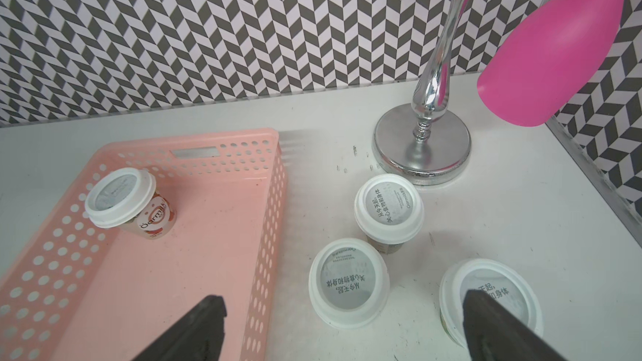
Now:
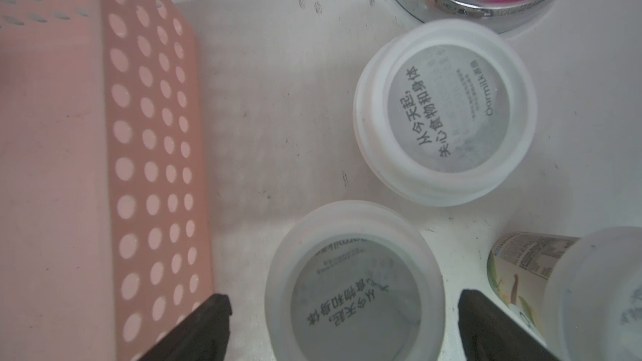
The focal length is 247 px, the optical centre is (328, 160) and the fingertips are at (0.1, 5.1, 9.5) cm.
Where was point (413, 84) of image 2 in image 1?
[377, 195]
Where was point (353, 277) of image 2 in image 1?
[349, 272]
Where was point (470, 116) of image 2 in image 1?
[400, 207]
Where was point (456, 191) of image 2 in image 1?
[393, 234]
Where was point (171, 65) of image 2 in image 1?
[279, 189]
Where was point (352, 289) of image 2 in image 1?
[348, 278]
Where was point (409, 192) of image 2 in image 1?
[375, 236]
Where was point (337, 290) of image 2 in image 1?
[341, 275]
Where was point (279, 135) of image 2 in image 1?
[319, 226]
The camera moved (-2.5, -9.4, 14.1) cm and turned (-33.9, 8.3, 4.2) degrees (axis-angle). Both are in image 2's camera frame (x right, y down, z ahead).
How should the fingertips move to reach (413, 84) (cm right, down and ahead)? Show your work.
Match in image 1: (377, 195)
Lens distortion: small
With the camera's turn undone = (377, 195) rotated by (33.9, -8.3, -4.2) degrees = (339, 38)
Shift in x = 339 − 413 = -74 px
Pixels from centre = 339 − 328 = 11 px
Depth = (focal length × move right − pixels from centre × move ahead) / shift = (247 × (-2.5) − 11 × 14.1) / (-74) = (-617.5 − 155.1) / (-74) = -772.6 / (-74) = 10.4 cm
Right of the camera ≈ 3.6 cm
Down from the camera ≈ -3.0 cm
Offset = (right, down, depth) − fingertips = (3.6, -3.0, 10.4) − (0.1, 5.1, 9.5) = (3.5, -8.1, 0.9) cm
Would closing now pinch that exact spot? no
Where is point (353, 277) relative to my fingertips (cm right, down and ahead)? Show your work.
Match in image 1: (349, 272)
Lens distortion: small
With the camera's turn undone = (349, 272) rotated by (33.9, -8.3, -4.2) degrees = (314, 118)
Shift in y = 118 − 277 = -159 px
Pixels from centre = 118 − 160 = -42 px
Depth = (focal length × move down − pixels from centre × move ahead) / shift = (247 × (-9.4) − (-42) × 14.1) / (-159) = (-2321.8 − (-592.2)) / (-159) = -1729.6 / (-159) = 10.9 cm
Right of the camera ≈ 1.1 cm
Down from the camera ≈ 4.8 cm
Offset = (right, down, depth) − fingertips = (1.1, 4.8, 10.9) − (0.1, 5.1, 9.5) = (1.0, -0.3, 1.4) cm
Would closing now pinch that exact spot? maybe
